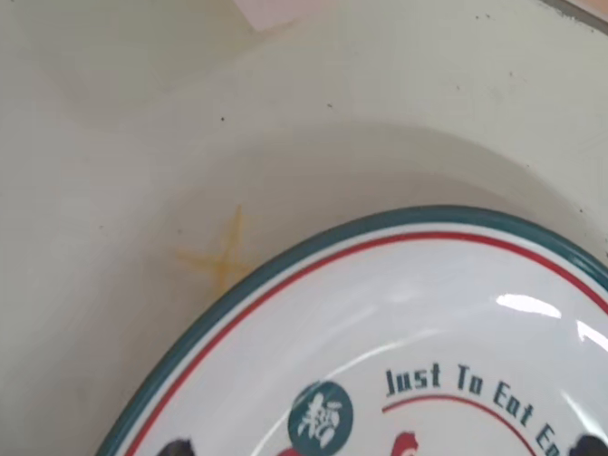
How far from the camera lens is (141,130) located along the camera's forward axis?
180mm

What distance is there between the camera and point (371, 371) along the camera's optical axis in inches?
7.42

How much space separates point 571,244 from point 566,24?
0.277 feet

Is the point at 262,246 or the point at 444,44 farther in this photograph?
the point at 444,44

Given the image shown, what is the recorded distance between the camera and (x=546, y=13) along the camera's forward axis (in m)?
0.22

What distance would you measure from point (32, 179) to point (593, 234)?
7.36 inches

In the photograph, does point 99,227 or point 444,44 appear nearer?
point 99,227

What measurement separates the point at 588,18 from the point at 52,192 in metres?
0.21

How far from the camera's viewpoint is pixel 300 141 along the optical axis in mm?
192

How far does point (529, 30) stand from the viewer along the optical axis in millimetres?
219

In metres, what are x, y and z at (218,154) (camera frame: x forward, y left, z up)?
(0.184, 0.024, 0.021)

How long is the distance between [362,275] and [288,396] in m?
0.04

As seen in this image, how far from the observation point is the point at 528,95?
8.60 inches

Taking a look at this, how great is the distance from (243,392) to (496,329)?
81 millimetres

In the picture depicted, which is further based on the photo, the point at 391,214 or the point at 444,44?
the point at 444,44

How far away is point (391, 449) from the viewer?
0.19 m

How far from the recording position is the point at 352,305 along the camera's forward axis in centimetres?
18.7

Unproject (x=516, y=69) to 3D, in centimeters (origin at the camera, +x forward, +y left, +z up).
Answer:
(21.8, -8.1, 5.7)

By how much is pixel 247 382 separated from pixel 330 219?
49mm

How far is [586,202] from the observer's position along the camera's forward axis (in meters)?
0.22

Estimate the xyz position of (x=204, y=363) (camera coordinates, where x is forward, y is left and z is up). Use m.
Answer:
(0.171, 0.024, -0.032)
